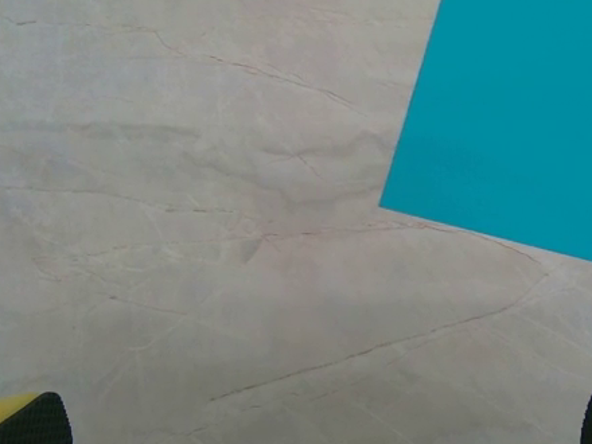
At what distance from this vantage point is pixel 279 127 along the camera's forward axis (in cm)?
22.0

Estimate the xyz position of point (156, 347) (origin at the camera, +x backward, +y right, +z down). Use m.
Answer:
(-0.162, -0.042, 0.038)

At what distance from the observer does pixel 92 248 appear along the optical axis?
18.4 cm

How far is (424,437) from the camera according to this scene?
0.478 ft

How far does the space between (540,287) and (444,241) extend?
0.115 ft

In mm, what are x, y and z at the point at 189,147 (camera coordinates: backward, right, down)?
(-213, -42, -30)

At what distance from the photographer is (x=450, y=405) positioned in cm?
15.1

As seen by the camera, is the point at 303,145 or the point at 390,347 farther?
the point at 303,145

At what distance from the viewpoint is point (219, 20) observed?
0.874ft

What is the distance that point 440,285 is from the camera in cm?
17.5

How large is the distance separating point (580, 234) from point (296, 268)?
10.4 cm

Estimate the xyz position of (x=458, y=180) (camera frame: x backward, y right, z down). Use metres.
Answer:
(-0.203, 0.063, -0.016)

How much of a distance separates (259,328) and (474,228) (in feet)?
0.281

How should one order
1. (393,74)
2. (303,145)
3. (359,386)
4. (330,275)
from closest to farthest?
(359,386) < (330,275) < (303,145) < (393,74)

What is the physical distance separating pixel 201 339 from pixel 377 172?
9.2 centimetres

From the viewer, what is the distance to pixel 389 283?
6.91 inches

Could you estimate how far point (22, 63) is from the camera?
245mm

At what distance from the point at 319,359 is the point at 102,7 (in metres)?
0.217

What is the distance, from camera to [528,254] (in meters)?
0.182

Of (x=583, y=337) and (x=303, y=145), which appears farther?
(x=303, y=145)

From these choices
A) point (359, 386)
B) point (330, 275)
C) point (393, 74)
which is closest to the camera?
point (359, 386)

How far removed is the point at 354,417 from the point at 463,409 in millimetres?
32
